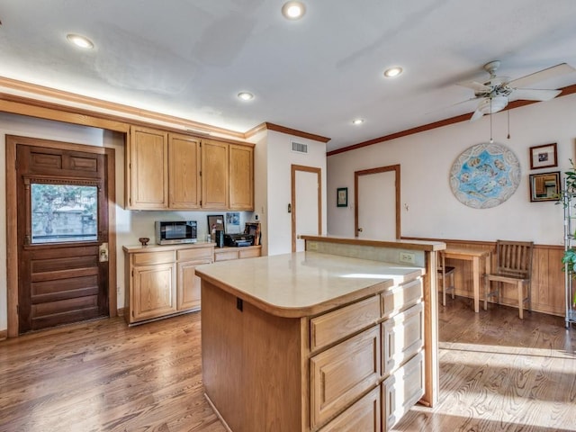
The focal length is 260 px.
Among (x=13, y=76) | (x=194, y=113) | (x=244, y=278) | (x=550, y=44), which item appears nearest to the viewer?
(x=244, y=278)

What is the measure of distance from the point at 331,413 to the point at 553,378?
2.11m

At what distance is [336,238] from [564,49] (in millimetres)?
2641

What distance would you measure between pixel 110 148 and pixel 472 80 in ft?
14.5

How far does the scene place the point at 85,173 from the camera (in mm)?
3297

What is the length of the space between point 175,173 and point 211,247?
1124mm

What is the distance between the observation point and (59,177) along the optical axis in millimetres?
3127

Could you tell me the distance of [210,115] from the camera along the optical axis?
3.77m

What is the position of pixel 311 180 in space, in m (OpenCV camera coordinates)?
(0.43, -0.63, 4.72)

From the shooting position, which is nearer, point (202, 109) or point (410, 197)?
point (202, 109)

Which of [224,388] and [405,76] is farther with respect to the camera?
[405,76]

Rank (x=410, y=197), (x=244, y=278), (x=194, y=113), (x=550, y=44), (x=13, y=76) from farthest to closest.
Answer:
(x=410, y=197), (x=194, y=113), (x=13, y=76), (x=550, y=44), (x=244, y=278)

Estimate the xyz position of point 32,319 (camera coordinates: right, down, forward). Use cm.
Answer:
(-288, 116, 299)

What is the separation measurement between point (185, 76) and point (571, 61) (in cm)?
380

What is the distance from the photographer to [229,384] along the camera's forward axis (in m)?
1.53

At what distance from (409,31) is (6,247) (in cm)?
443

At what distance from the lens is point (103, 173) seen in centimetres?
342

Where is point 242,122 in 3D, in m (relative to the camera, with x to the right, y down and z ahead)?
(-0.70, -1.43, 4.07)

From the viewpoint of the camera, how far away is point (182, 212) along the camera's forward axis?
13.0 ft

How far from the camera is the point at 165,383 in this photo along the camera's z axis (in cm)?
207

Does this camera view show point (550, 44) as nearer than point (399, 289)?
No

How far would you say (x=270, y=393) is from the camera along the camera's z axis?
1.20 m

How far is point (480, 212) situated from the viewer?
3854 millimetres
